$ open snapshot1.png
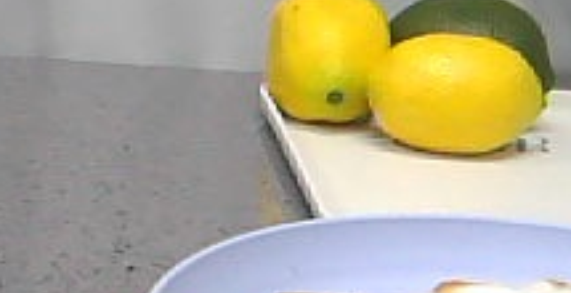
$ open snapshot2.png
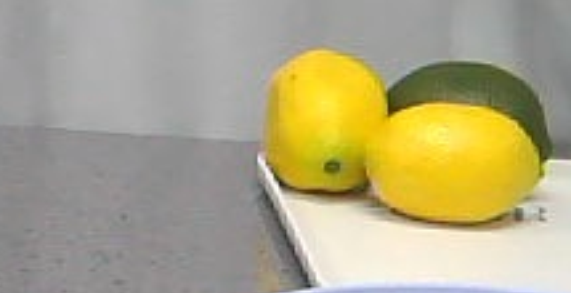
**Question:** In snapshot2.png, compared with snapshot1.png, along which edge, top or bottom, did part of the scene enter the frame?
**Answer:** top

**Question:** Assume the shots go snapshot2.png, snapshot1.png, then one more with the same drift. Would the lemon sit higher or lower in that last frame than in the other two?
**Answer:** higher

